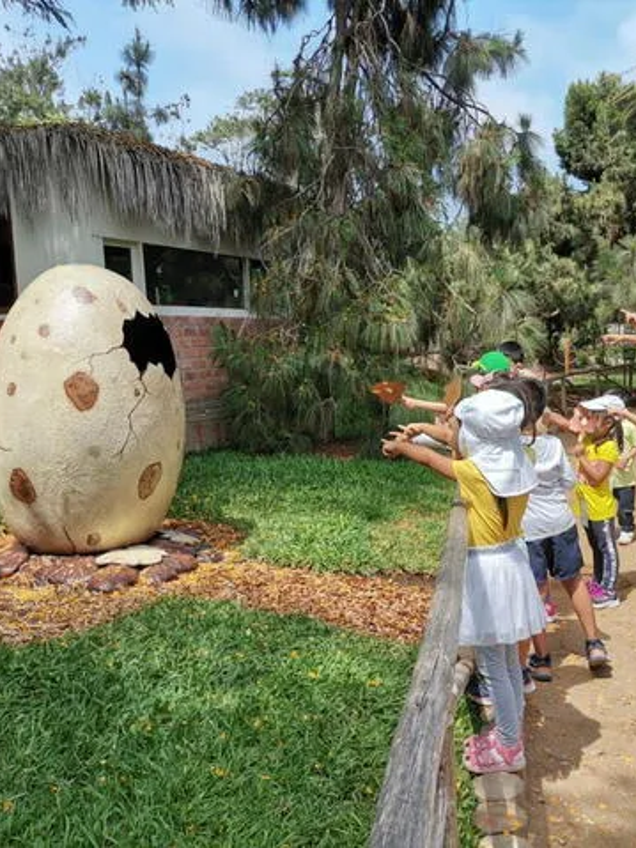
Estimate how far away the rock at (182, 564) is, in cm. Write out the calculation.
Opposite edges: (162, 561), (197, 565)
Real size ≈ 22.0 cm
Apparent size = √((197 - 162)² + (565 - 561)²) = 35 px
Focal length ≈ 780 px
Distance = focal length · real size / apparent size = 780 · 22.0 / 35 = 490.3 cm
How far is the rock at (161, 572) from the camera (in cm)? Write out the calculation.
Opposite edges: (139, 581), (172, 562)
Real size ≈ 22.3 cm
Apparent size = √((172 - 139)² + (581 - 562)²) = 38 px
Distance = focal length · real size / apparent size = 780 · 22.3 / 38 = 457.7 cm
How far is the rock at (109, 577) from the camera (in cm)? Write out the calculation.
Opposite edges: (86, 584), (139, 574)
Real size ≈ 30.6 cm
Apparent size = √((139 - 86)² + (584 - 574)²) = 54 px
Distance = focal length · real size / apparent size = 780 · 30.6 / 54 = 442.0 cm
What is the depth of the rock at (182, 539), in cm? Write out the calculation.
Opposite edges: (159, 533), (200, 543)
Real size ≈ 29.0 cm
Apparent size = √((200 - 159)² + (543 - 533)²) = 42 px
Distance = focal length · real size / apparent size = 780 · 29.0 / 42 = 538.6 cm
